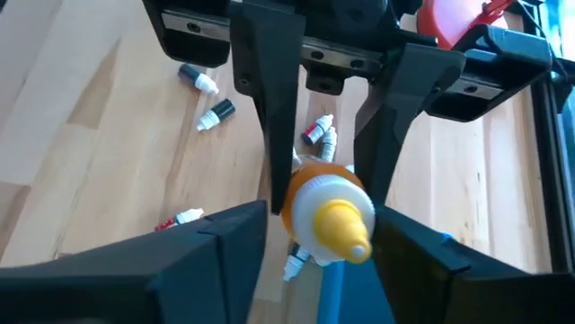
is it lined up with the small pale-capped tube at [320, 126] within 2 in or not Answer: Yes.
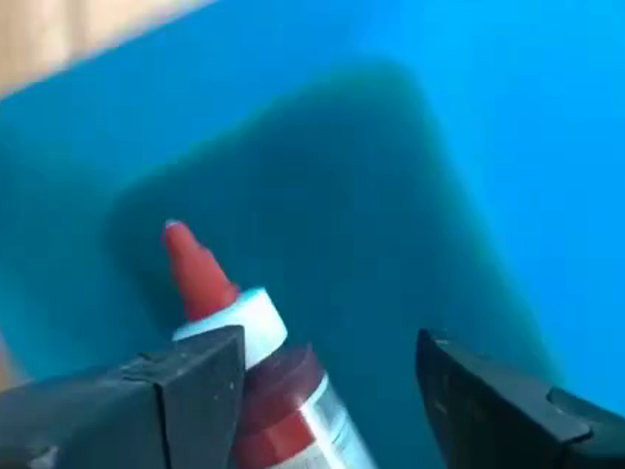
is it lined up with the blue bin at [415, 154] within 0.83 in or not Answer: No.
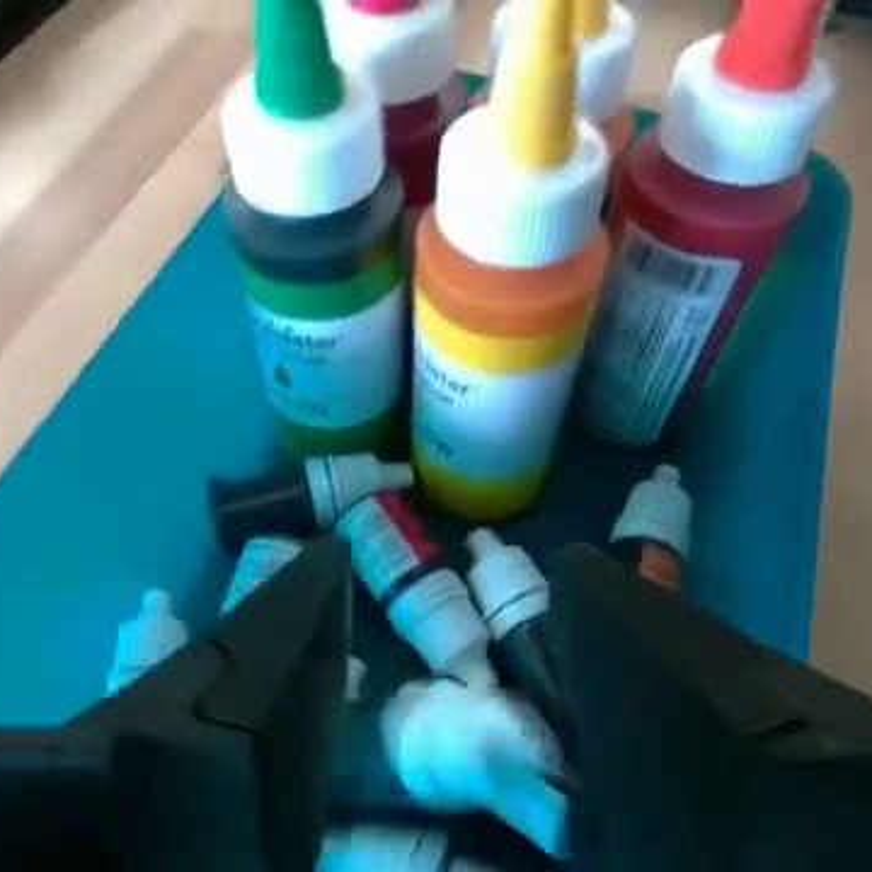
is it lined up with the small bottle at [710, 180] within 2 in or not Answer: No.
